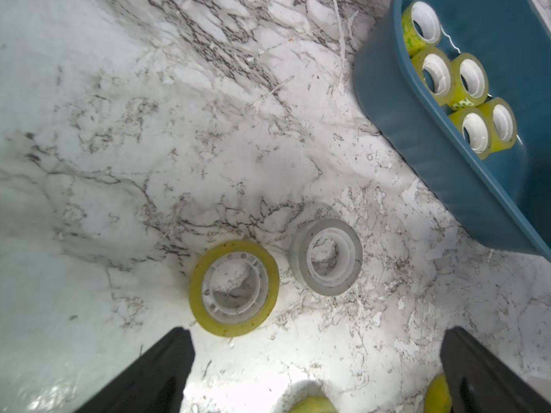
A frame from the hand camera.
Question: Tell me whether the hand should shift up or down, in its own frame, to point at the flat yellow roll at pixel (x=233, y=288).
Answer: down

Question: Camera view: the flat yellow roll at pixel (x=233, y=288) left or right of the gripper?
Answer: left

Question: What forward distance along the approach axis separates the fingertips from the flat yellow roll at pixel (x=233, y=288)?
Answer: about 53mm

